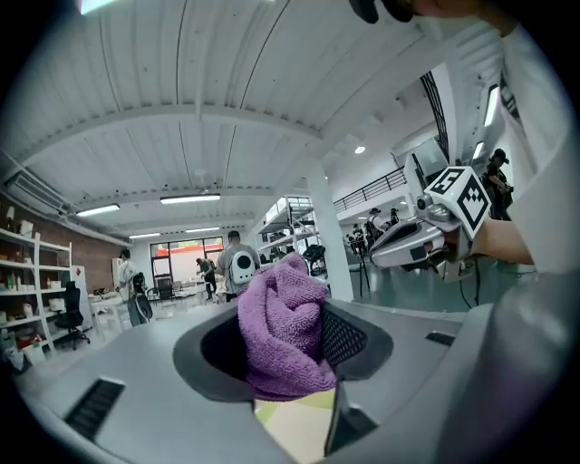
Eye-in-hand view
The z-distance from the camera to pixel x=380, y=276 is 235.8 centimeters.
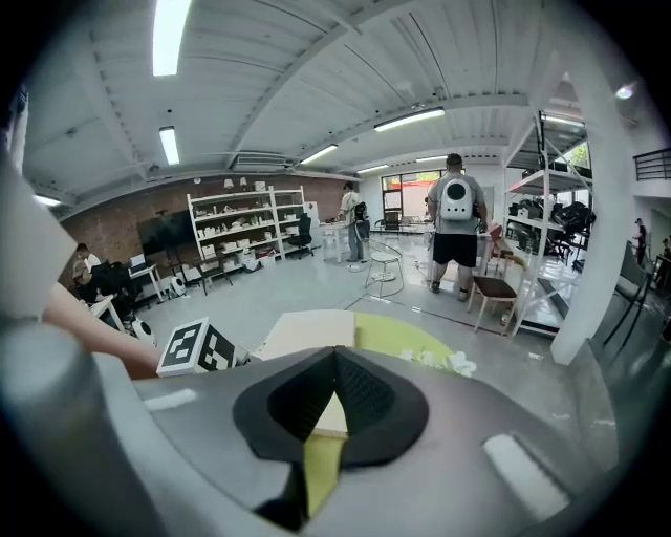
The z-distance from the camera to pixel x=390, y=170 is 472.6 centimeters.
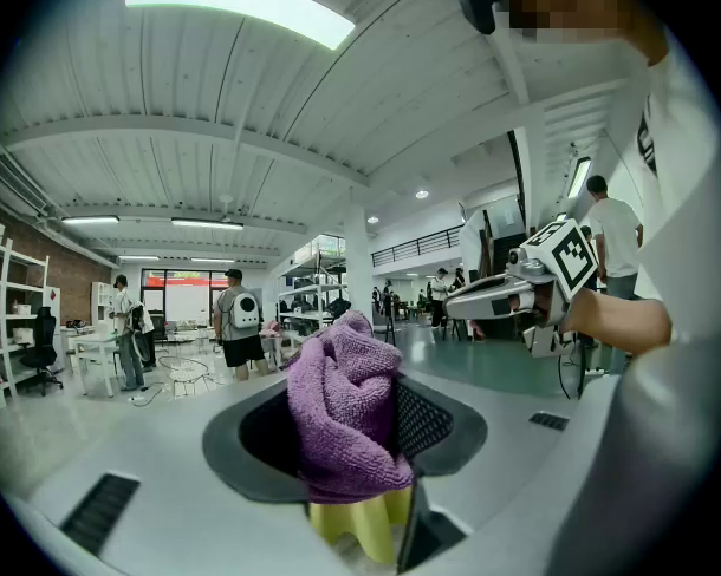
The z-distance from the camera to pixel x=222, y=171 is 156.4 centimeters.
